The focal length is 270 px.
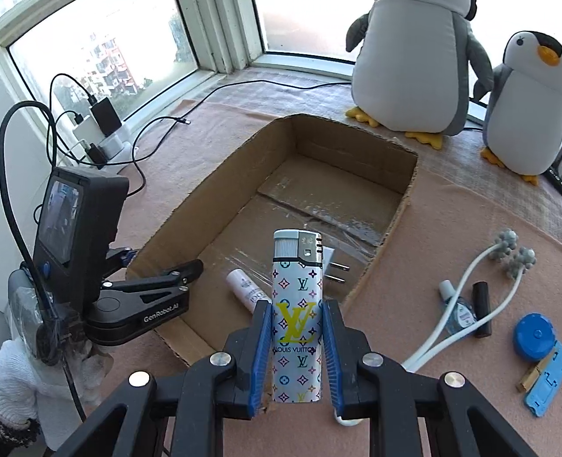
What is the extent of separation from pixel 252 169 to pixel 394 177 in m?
0.16

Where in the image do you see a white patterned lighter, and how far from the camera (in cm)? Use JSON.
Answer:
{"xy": [297, 310], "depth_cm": 11.1}

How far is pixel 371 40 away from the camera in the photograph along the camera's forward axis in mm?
280

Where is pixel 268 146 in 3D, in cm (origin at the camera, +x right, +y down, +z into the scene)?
(-1.5, -9.4, 30.3)

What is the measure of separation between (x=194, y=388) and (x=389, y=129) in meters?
0.39

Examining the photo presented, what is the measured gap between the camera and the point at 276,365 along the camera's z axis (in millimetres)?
105

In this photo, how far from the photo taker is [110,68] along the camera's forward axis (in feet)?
1.25

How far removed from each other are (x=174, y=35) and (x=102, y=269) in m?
0.57

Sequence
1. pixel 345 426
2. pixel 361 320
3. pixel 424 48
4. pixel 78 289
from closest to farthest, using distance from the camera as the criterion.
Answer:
pixel 78 289 → pixel 345 426 → pixel 361 320 → pixel 424 48

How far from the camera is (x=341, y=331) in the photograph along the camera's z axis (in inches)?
3.64

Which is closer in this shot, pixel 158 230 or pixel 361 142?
pixel 158 230

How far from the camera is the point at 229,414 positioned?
63 millimetres

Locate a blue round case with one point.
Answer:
(535, 336)

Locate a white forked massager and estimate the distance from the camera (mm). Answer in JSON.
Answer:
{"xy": [453, 301], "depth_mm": 186}

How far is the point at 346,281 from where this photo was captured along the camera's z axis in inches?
9.24

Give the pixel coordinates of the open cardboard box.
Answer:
(399, 201)

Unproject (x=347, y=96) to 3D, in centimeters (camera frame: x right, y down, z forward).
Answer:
(11.2, -23.2, 42.3)

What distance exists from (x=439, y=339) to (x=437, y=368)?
1.05 inches

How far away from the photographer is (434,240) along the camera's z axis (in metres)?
0.25

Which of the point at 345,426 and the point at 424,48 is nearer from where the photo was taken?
the point at 345,426

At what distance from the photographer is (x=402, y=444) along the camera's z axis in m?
0.04

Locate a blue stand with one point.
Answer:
[550,377]
